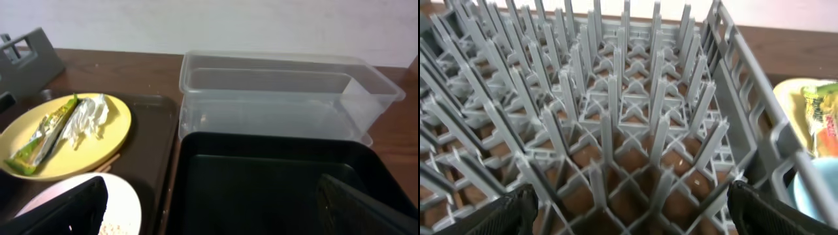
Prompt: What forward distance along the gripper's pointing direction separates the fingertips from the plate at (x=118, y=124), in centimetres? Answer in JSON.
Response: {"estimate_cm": 24.9}

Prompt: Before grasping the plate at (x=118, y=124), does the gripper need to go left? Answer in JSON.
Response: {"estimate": true}

